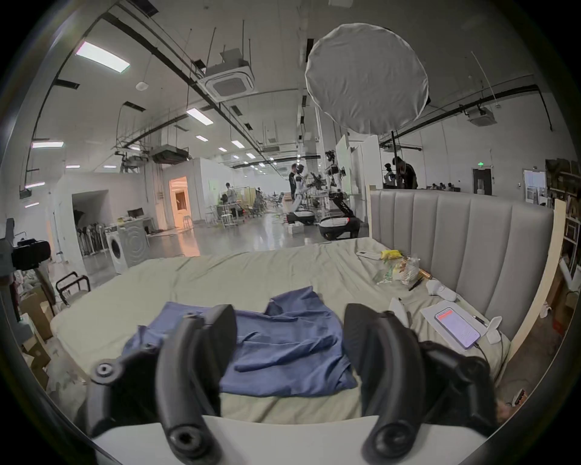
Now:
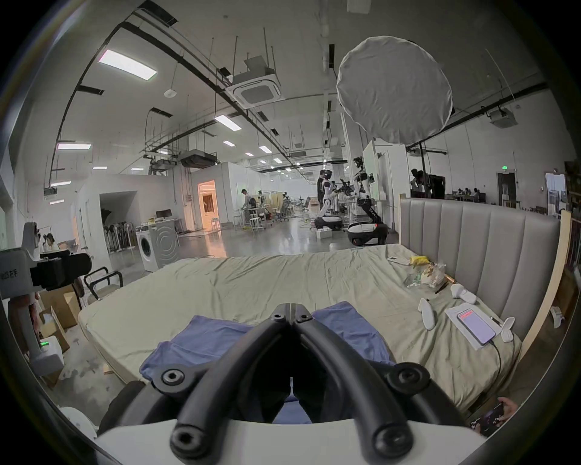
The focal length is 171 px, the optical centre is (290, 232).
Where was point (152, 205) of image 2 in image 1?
[124, 204]
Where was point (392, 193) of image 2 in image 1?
[364, 187]
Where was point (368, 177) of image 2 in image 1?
[339, 171]
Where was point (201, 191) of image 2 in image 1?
[173, 188]
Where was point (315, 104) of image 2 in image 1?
[290, 98]
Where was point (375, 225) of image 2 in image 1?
[347, 219]
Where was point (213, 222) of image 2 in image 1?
[185, 220]
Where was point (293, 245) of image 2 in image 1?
[267, 241]
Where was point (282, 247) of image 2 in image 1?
[257, 244]
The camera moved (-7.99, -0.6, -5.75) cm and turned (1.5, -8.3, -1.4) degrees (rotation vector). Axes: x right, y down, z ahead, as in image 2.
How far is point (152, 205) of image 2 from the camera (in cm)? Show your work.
Same point in image 1: (124, 204)
Lens distortion: too large to triangulate
Estimated depth: about 586.0 cm
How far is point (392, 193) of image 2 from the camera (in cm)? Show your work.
Same point in image 1: (364, 187)
Lens distortion: too large to triangulate
Estimated depth: about 318.4 cm
